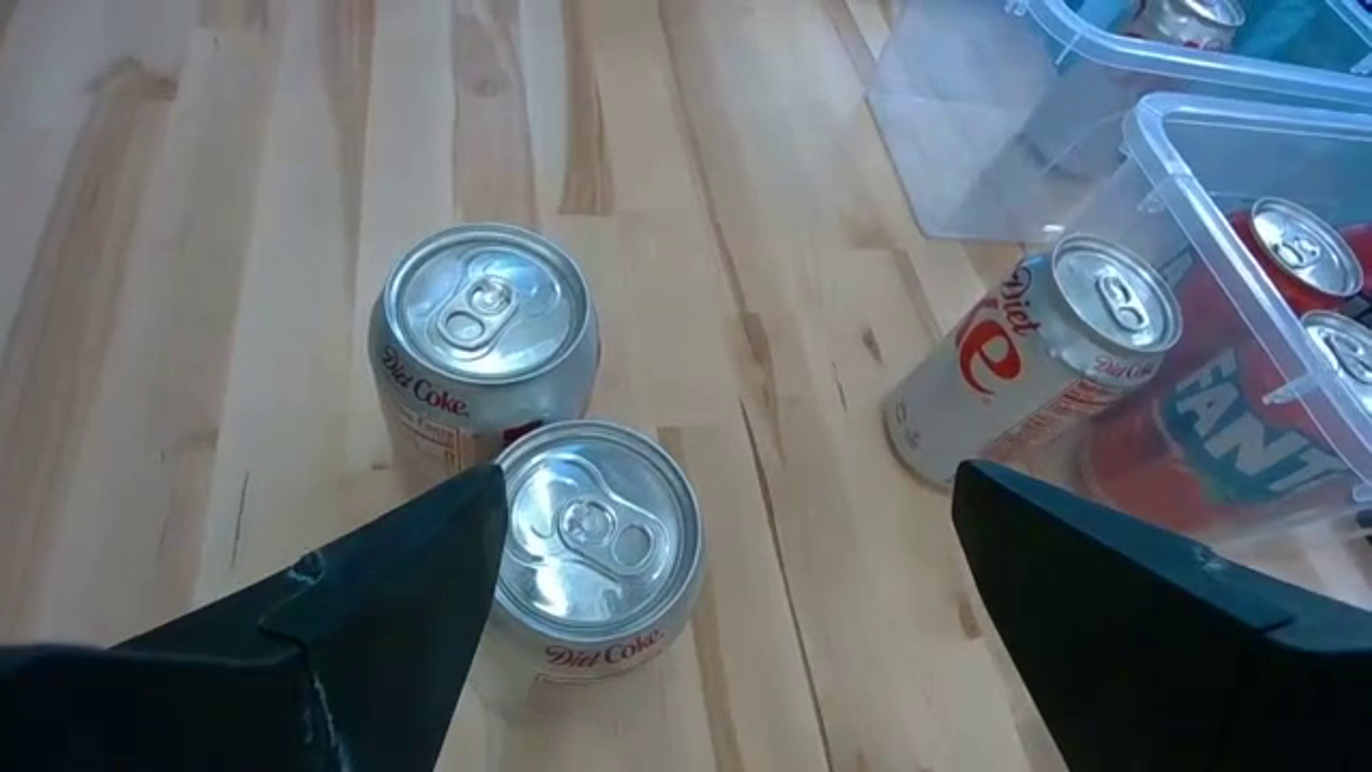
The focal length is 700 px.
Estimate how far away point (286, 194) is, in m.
0.34
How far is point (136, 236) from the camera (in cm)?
30.8
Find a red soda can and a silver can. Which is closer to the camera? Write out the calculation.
Red soda can: at (1208, 459), depth ≈ 29.5 cm
Silver can: at (603, 565), depth ≈ 16.3 cm
Depths: 16.3 < 29.5
Answer: silver can
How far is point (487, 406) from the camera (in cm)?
18.4
